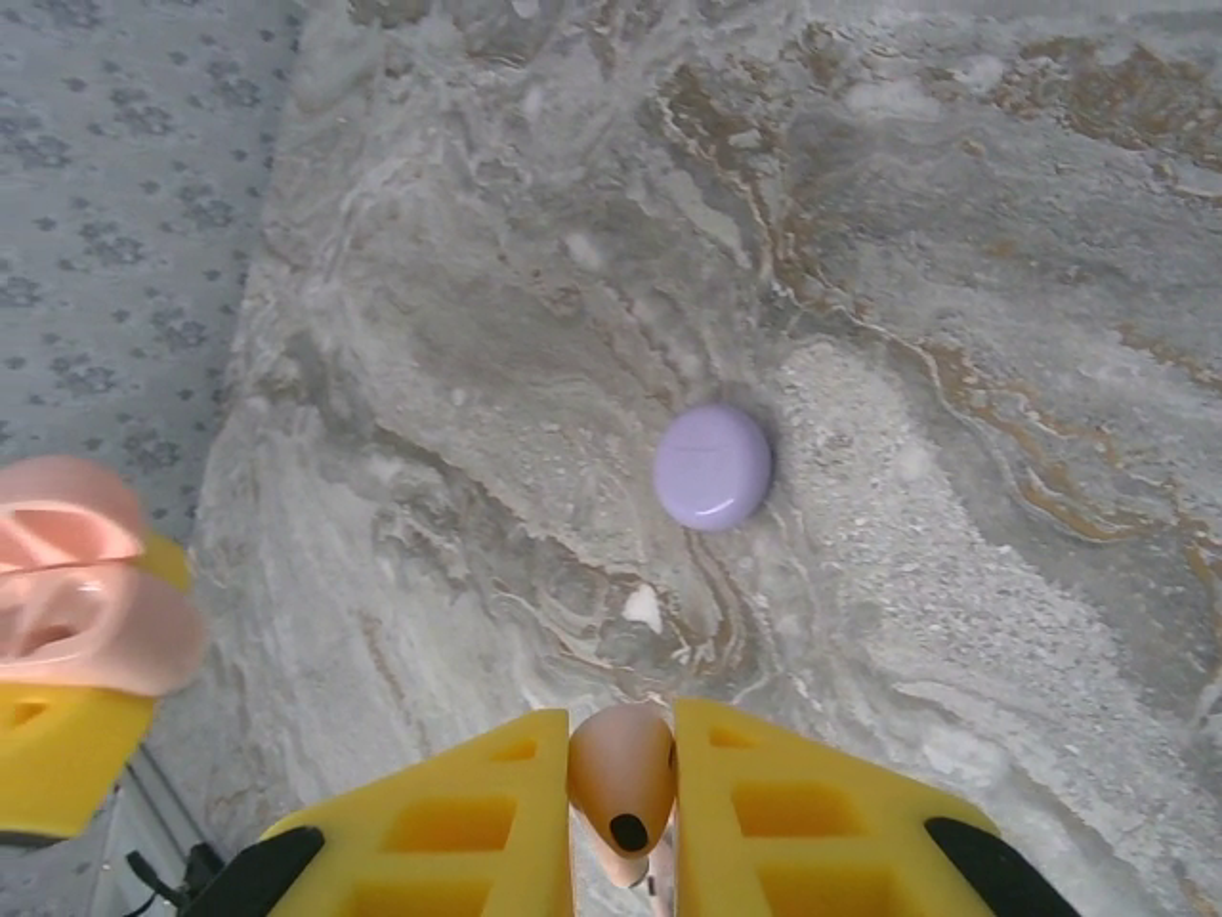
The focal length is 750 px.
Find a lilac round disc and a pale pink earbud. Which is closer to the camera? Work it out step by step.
Lilac round disc: pixel (711, 469), depth ≈ 28.0 cm
Pale pink earbud: pixel (621, 774), depth ≈ 7.9 cm
Depths: 7.9 < 28.0
Answer: pale pink earbud
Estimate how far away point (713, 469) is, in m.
0.280
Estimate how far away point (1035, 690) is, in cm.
21.7
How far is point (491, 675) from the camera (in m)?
0.377
